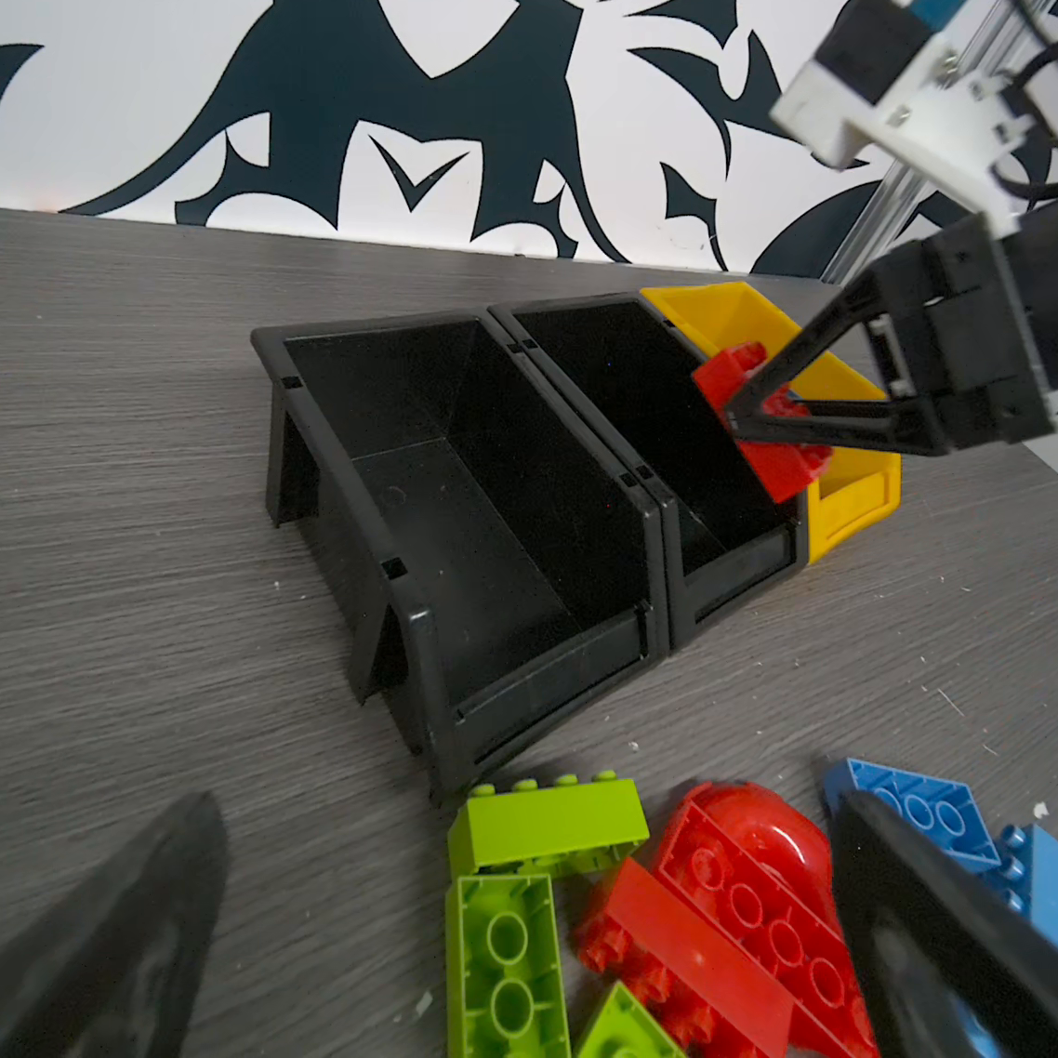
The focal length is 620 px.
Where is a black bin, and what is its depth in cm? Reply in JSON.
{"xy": [475, 521], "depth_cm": 33.1}
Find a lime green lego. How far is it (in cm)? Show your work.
Location: (507, 994)
Edges: (447, 967), (560, 966)
Span in the image = √((560 - 447)² + (967 - 966)²) = 113 px
True span ≈ 3.4 cm
Distance from the camera = focal length × true span / span in the image = 620 × 3.4 / 113 = 18.7 cm
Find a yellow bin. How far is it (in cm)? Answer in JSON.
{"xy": [723, 316], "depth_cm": 46.9}
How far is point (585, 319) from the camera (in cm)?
37.1
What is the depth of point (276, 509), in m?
0.28
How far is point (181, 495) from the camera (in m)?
0.29
